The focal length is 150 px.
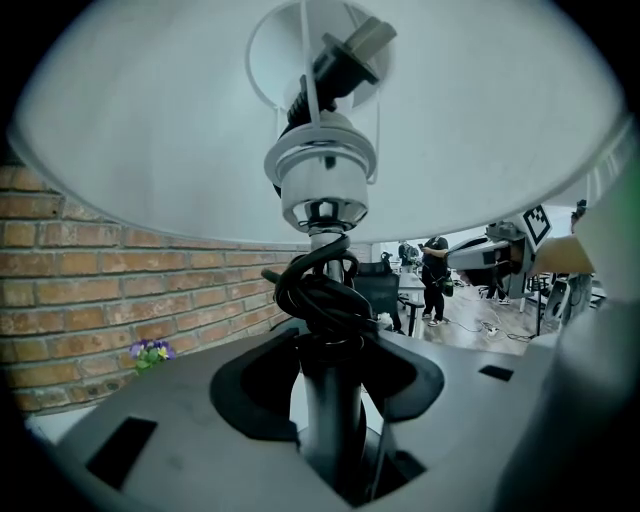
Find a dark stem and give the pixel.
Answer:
(329, 421)

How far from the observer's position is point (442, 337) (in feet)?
4.874

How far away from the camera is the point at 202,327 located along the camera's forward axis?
0.365 metres

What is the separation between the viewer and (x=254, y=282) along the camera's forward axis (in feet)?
1.843

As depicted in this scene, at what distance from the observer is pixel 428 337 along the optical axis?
1.553 m

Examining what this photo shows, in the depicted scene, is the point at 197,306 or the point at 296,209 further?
the point at 197,306

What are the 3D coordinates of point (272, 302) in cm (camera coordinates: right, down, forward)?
(-22.1, 21.0, 64.3)

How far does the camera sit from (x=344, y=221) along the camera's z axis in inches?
3.33

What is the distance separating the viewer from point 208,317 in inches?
15.25

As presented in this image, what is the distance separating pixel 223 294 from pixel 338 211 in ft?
1.699

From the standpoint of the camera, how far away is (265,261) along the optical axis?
2.036 ft

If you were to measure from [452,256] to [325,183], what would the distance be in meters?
0.232

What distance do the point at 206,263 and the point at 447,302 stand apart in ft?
12.839

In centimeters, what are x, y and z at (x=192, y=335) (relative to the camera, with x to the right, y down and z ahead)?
(-38.1, 23.6, 33.3)

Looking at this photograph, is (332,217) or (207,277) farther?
(207,277)

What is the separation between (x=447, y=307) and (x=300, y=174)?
3551 millimetres

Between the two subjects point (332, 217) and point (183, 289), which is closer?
point (332, 217)

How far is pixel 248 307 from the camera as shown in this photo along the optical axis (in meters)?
0.528
